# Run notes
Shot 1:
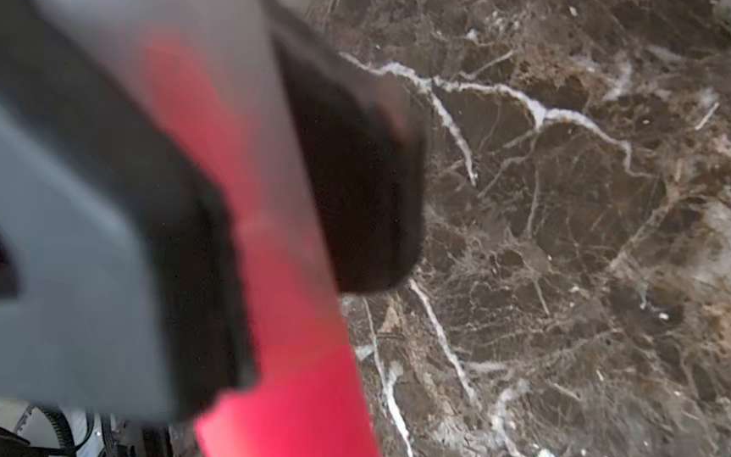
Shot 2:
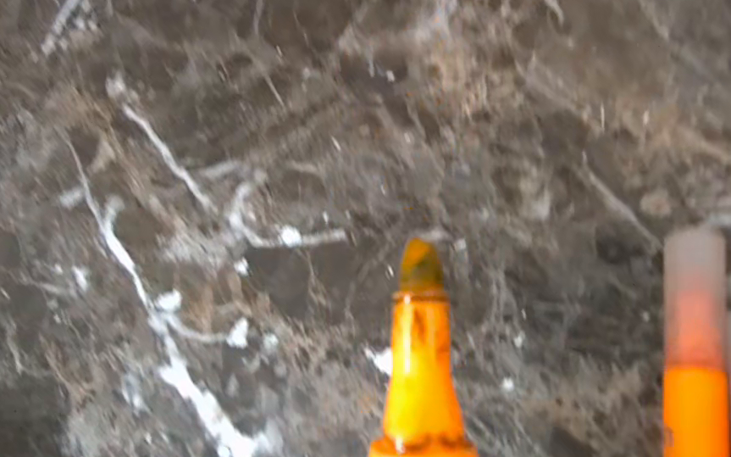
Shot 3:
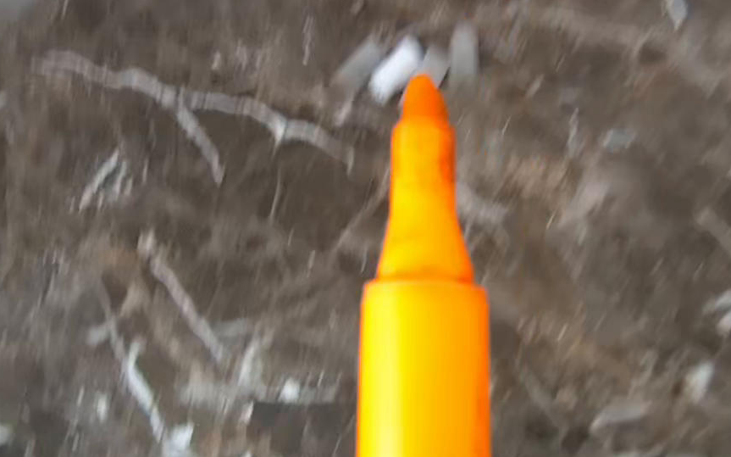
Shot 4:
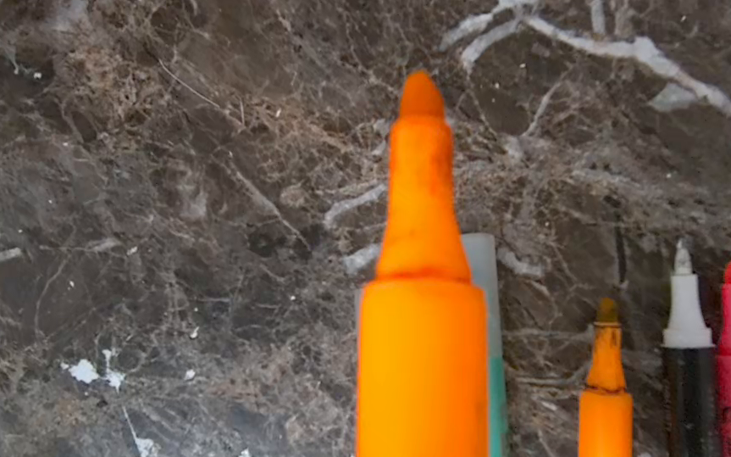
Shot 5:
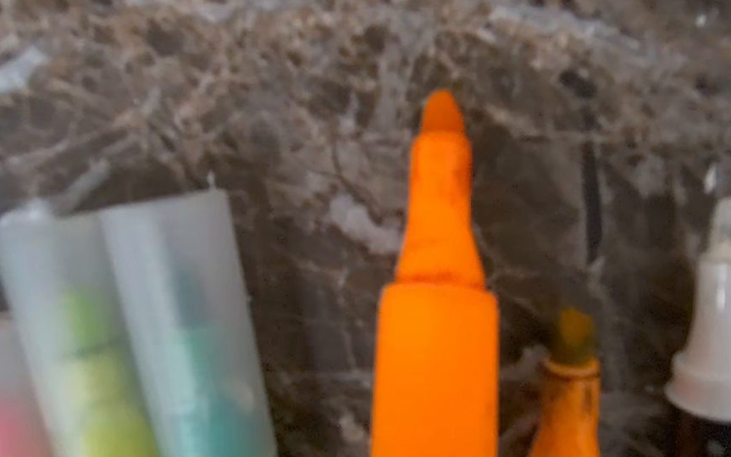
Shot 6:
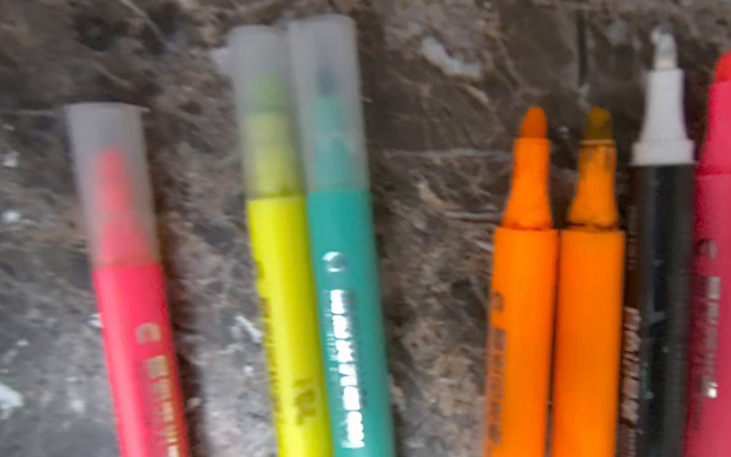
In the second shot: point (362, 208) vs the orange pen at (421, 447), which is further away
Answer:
The farther one is point (362, 208).
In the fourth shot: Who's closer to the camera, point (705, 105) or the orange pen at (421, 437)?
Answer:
The orange pen at (421, 437) is nearer.
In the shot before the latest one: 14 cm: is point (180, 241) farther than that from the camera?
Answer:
No
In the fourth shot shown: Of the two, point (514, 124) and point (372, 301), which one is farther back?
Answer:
Point (514, 124), it's more distant.
